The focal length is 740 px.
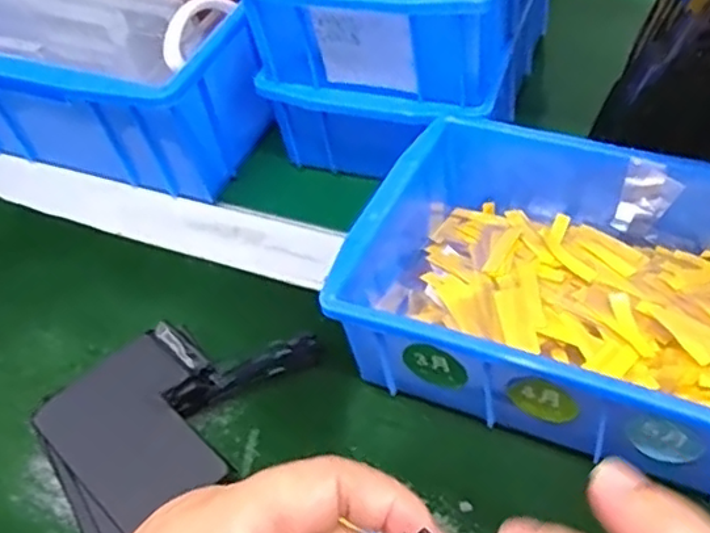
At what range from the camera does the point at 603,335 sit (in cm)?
31.7

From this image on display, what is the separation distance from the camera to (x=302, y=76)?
399 mm

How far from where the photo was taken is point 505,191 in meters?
0.38

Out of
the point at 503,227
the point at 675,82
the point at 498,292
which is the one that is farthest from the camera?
the point at 675,82

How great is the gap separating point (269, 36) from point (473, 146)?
0.379 ft

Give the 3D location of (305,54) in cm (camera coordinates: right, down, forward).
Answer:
(-2.4, -10.6, 38.7)

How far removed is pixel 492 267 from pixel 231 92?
7.52 inches

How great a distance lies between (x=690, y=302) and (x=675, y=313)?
0.01 meters

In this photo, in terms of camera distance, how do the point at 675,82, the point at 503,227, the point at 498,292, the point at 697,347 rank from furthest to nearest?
the point at 675,82, the point at 503,227, the point at 498,292, the point at 697,347

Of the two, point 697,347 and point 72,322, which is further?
point 72,322

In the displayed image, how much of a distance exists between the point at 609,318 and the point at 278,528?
190 mm

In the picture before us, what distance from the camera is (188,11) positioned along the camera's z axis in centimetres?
43.3

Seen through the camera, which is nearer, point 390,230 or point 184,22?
point 390,230

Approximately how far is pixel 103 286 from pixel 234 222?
79mm

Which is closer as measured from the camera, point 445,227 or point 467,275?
point 467,275

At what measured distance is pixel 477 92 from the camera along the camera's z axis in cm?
37.7

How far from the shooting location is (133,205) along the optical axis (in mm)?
458

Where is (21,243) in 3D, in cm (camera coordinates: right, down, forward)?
(-19.1, -1.2, 44.6)

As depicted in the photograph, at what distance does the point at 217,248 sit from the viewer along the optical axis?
0.42 metres

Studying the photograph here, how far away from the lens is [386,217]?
333 mm

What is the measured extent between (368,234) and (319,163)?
14.2cm

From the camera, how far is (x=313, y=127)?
43.7cm

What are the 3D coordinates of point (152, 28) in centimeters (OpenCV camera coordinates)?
(-11.8, -14.0, 46.5)
